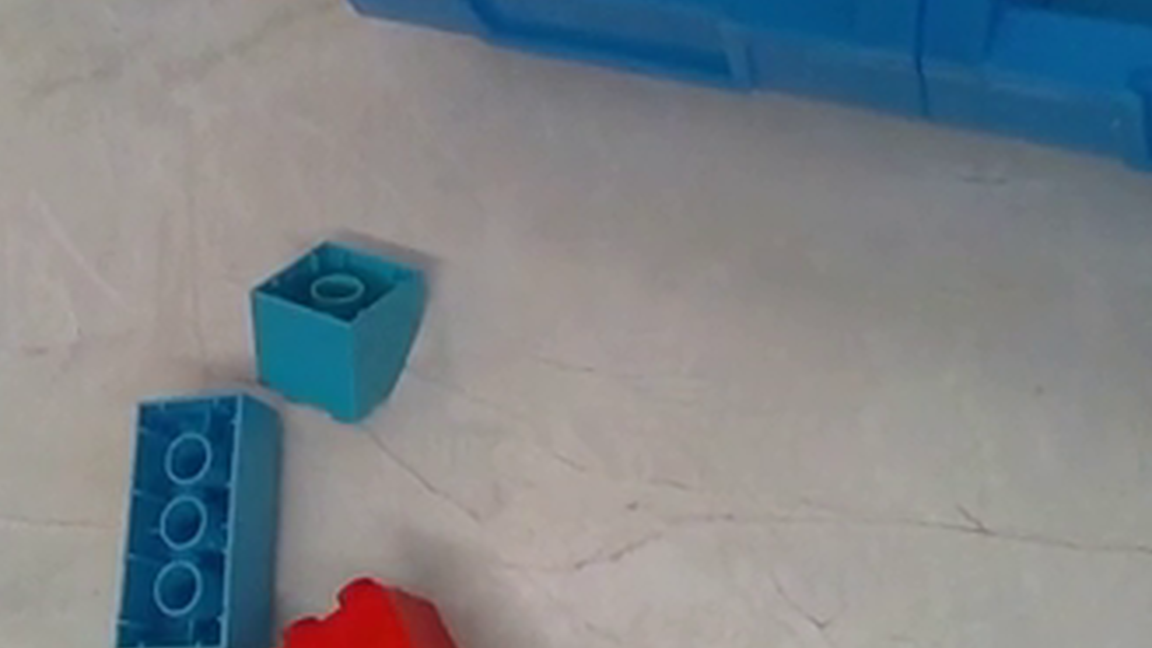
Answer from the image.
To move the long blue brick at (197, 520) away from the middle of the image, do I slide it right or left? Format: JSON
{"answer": "left"}
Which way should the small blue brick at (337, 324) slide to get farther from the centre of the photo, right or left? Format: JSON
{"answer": "left"}
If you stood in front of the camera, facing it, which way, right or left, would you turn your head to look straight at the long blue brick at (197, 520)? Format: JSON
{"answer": "right"}
